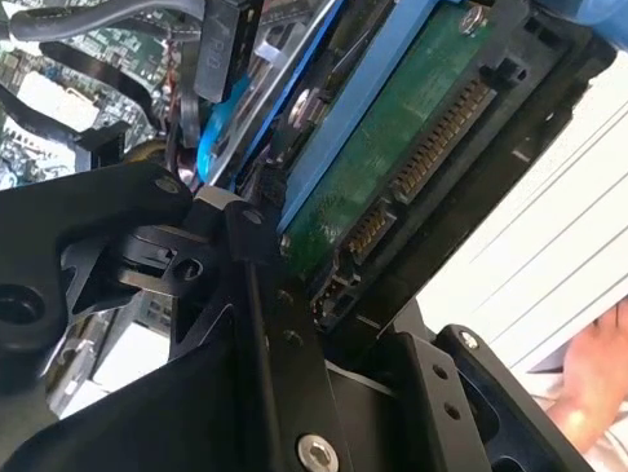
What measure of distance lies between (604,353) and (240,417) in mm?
669

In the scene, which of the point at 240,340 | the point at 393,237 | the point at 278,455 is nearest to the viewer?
the point at 278,455

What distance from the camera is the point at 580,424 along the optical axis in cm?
61.5

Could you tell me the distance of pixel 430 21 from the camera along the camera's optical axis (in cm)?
11.0

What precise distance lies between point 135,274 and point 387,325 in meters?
0.054

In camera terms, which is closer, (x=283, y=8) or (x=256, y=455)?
(x=256, y=455)

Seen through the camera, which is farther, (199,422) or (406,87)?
(406,87)

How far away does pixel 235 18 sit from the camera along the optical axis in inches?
3.83

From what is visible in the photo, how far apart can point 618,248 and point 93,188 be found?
431mm

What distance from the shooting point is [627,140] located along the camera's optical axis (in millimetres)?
367

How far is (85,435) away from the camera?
5.9 centimetres

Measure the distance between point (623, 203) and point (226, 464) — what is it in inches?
16.28

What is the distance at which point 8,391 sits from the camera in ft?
0.208

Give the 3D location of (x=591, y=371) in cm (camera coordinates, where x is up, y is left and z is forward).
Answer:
(-16.1, -32.8, 62.3)

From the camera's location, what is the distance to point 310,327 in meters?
0.088

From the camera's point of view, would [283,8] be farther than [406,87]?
Yes

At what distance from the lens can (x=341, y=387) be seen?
9.0cm

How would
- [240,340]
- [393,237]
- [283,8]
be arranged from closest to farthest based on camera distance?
[240,340] < [393,237] < [283,8]

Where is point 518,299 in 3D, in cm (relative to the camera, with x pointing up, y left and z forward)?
(-5.3, -17.1, 43.8)

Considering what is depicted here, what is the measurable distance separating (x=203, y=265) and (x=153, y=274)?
0.035 ft

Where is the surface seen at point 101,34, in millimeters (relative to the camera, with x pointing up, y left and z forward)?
(115, 121, 282)

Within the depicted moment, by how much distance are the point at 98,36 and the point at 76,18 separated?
0.187 m

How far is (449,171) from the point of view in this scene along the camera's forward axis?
9.8 centimetres
